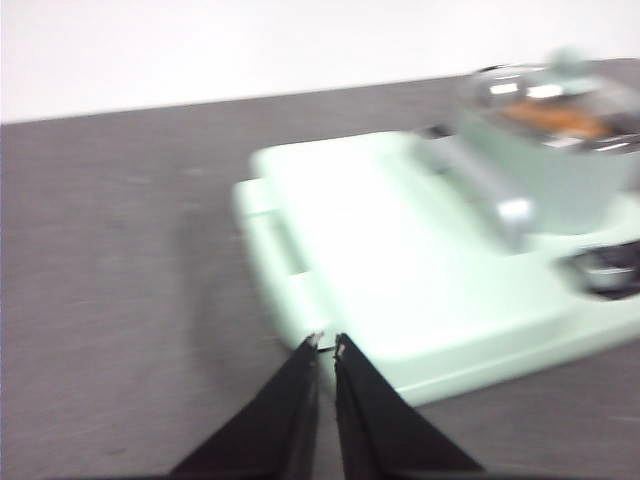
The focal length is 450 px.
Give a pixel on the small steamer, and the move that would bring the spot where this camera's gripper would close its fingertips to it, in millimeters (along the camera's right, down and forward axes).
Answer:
(549,169), offset (173, -85, 235)

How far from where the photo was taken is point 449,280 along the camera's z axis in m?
0.298

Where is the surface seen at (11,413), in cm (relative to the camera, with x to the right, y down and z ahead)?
(-21.7, 11.9, 31.1)

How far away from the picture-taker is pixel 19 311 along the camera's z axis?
1.243ft

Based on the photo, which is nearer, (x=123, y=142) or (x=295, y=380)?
(x=295, y=380)

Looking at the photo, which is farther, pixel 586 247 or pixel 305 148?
pixel 305 148

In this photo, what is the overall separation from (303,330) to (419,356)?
0.231 ft

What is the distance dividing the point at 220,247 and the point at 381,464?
397 mm

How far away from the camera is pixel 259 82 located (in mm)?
718

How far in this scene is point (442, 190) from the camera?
37.6cm

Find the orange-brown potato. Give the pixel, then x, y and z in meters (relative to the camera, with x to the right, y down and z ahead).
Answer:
(559, 120), at (0.192, -0.100, 0.379)

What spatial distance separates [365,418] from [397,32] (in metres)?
0.770

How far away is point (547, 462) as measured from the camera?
0.296 m

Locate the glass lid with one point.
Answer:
(549, 96)

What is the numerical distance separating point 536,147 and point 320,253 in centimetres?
18.8

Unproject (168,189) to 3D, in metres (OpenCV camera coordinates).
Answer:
(-0.182, -0.058, 0.521)

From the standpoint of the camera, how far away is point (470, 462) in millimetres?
70

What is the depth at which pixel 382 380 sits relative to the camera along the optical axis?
94 mm

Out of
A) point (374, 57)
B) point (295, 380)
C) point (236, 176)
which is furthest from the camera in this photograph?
point (374, 57)

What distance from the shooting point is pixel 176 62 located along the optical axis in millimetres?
658
